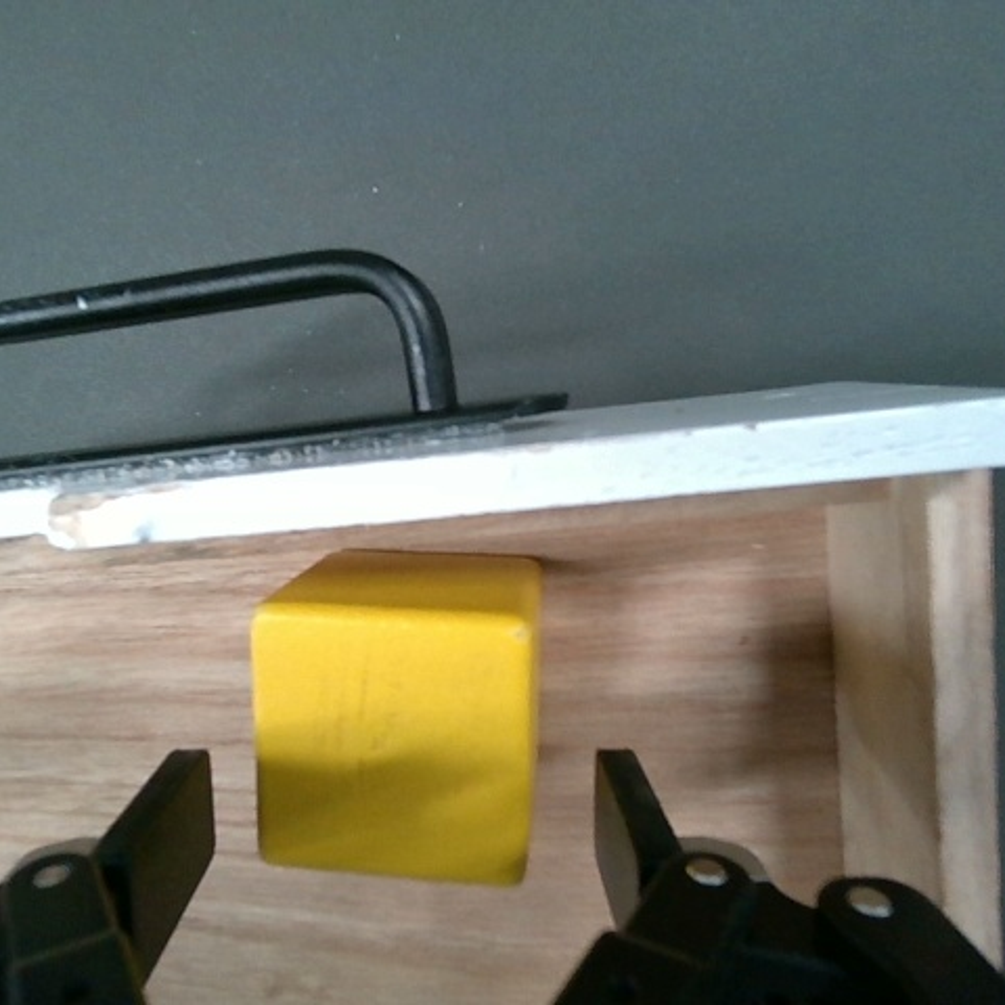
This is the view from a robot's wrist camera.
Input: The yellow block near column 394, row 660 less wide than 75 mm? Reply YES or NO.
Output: YES
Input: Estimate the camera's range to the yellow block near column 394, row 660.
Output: 13.4 cm
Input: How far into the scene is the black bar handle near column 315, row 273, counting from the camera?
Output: 14.1 cm
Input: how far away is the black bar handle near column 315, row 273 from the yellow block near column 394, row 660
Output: 6.8 cm
